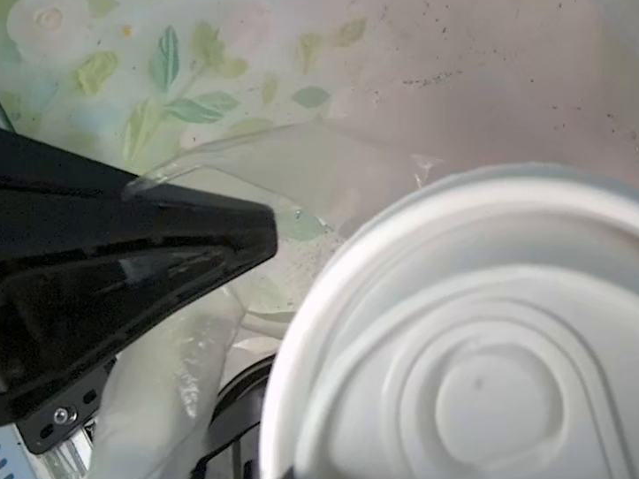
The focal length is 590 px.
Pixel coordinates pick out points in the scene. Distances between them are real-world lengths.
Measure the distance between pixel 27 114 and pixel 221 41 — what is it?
0.517 feet

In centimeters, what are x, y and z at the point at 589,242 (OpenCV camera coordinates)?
(3.9, 0.1, 8.2)

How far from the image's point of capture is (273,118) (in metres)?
0.471

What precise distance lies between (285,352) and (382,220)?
2.4 cm

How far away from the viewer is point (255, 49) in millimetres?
480

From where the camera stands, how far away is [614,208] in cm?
8.2

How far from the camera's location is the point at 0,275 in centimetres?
16.8

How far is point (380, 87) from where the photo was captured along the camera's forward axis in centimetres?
44.2

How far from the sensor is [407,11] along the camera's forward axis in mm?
437

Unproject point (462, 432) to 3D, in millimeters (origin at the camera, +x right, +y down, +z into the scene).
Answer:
(21, 25, 87)

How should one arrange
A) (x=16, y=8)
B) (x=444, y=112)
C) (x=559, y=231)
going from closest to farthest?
(x=559, y=231) < (x=444, y=112) < (x=16, y=8)

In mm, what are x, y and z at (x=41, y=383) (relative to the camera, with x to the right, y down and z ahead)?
(-66, 32, 192)

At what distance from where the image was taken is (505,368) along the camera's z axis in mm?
83

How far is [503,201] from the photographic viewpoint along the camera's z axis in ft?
0.289

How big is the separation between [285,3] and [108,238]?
1.138ft

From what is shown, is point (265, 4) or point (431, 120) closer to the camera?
point (431, 120)

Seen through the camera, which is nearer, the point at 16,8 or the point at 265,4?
the point at 265,4

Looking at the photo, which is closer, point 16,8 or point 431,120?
point 431,120

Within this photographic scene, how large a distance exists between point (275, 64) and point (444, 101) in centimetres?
13.4

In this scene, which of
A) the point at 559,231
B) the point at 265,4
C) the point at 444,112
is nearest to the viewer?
the point at 559,231

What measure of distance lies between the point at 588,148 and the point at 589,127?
1.4 cm

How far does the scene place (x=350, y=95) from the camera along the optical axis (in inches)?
17.70

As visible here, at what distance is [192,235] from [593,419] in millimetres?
127
